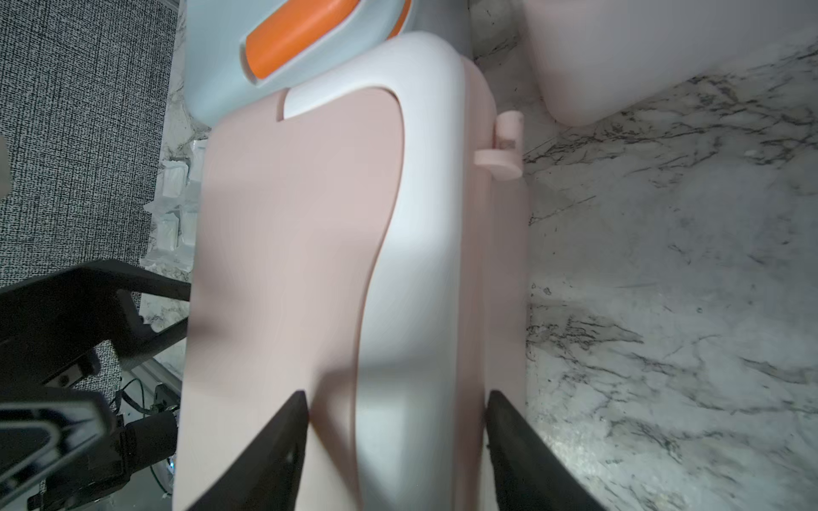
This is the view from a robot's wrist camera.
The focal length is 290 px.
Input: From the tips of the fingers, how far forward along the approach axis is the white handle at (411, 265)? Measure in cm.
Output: 1.4 cm
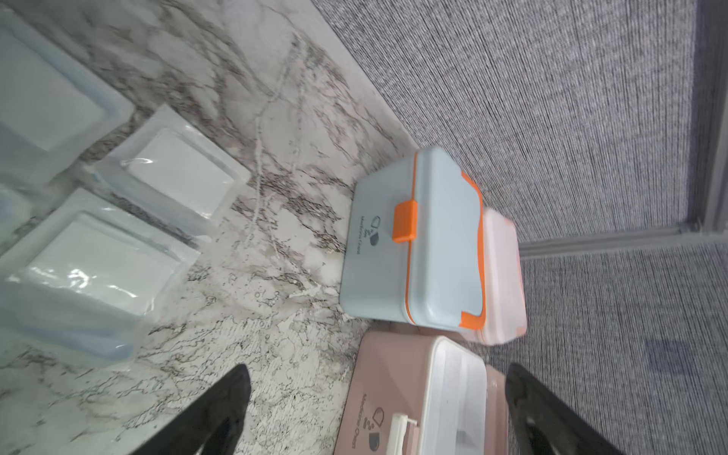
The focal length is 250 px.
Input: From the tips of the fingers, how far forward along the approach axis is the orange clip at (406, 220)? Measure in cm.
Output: 21.0 cm
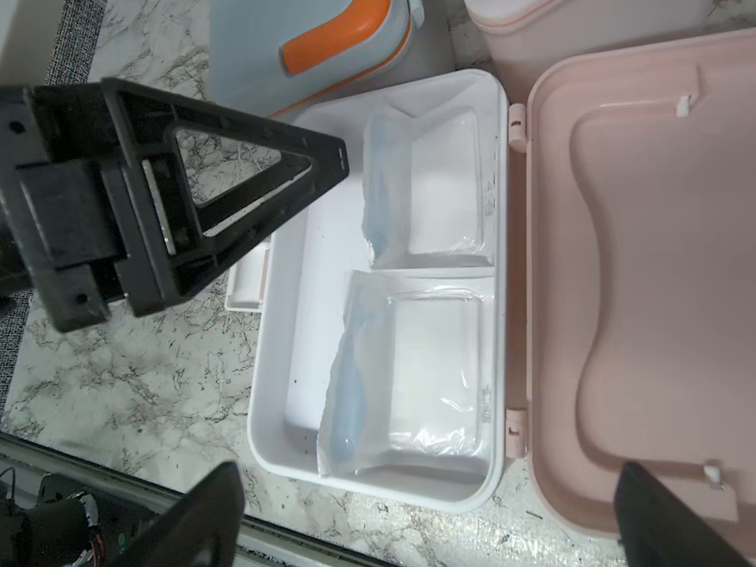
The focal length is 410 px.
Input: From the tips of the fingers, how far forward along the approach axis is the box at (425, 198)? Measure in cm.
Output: 18.3 cm
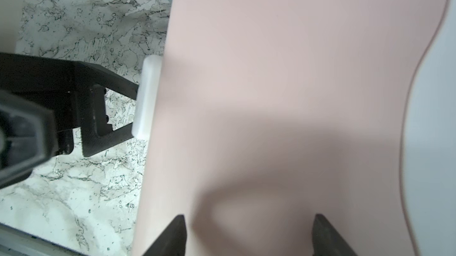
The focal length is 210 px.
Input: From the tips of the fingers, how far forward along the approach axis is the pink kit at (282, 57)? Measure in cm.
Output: 4.2 cm
